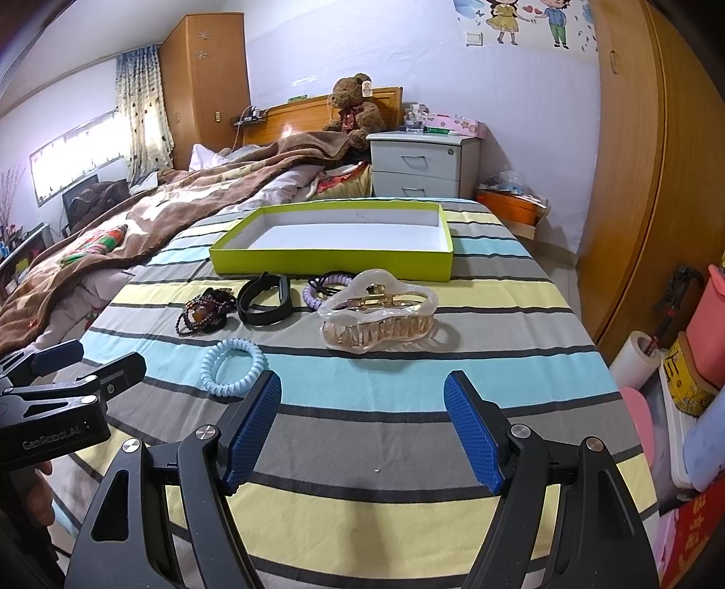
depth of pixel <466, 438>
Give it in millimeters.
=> 85 mm
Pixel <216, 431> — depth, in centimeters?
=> 7.3 cm
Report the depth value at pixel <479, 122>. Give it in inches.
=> 40.0 in
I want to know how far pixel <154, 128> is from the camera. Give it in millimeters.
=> 1703 mm
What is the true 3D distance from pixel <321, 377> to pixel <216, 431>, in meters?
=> 0.120 m
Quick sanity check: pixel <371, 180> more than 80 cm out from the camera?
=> yes
